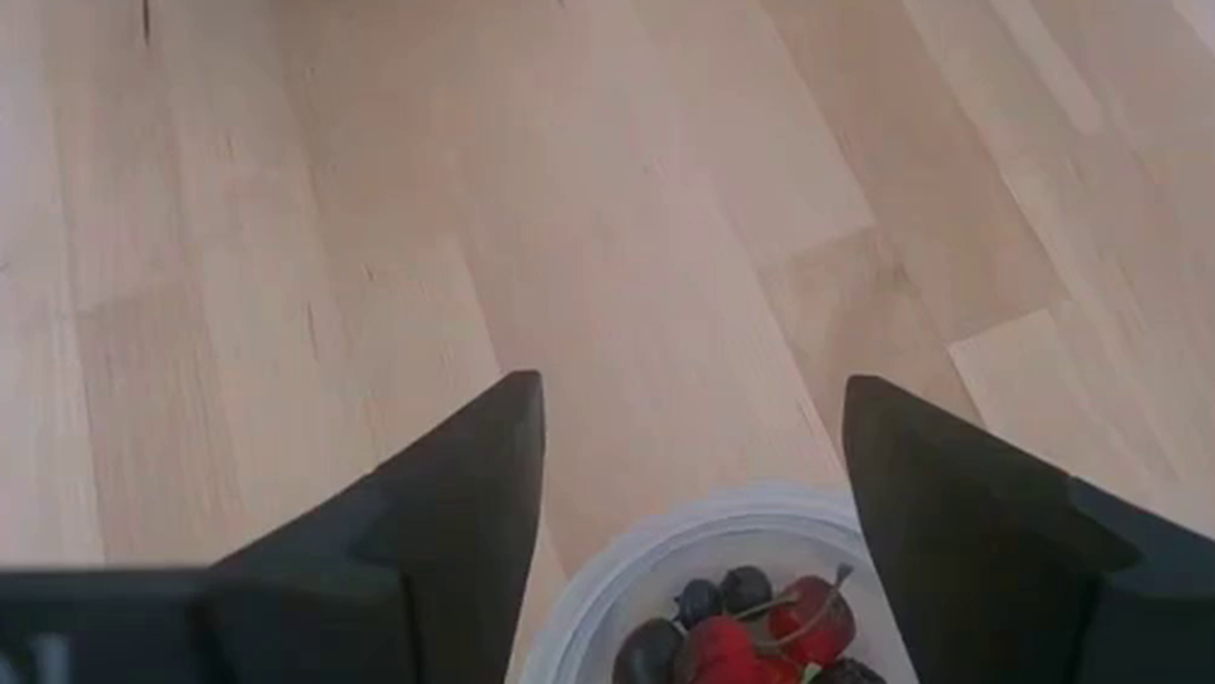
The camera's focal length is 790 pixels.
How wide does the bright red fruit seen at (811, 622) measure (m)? 0.023 m.
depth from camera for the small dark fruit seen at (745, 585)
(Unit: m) 0.224 m.
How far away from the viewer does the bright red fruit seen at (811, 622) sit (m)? 0.211 m.
